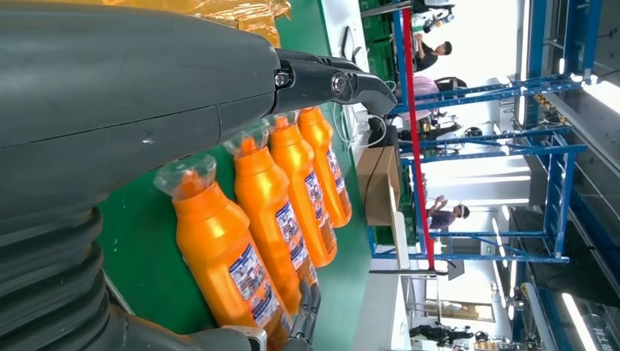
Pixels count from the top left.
- Range to the surface at column 172, row 178?
- About 11.6 inches.
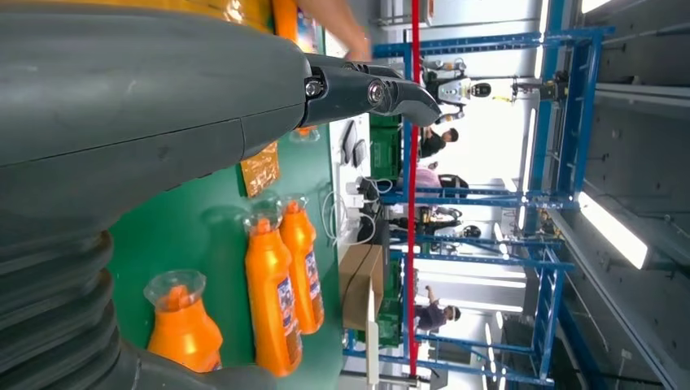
- Range to the surface at column 149, row 279?
- About 15.3 inches.
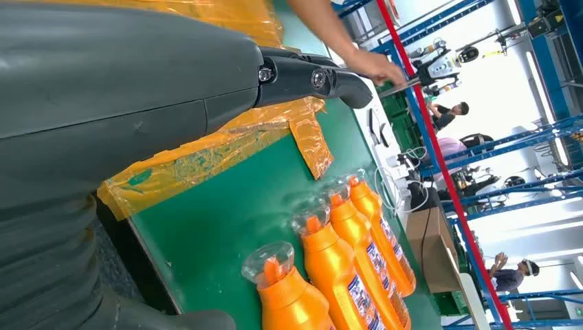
- Range to the surface at column 279, row 289?
- About 12.7 inches.
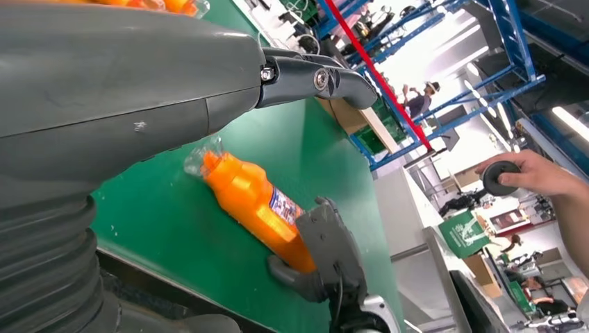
- Range to the surface at column 217, row 177?
- About 15.1 inches.
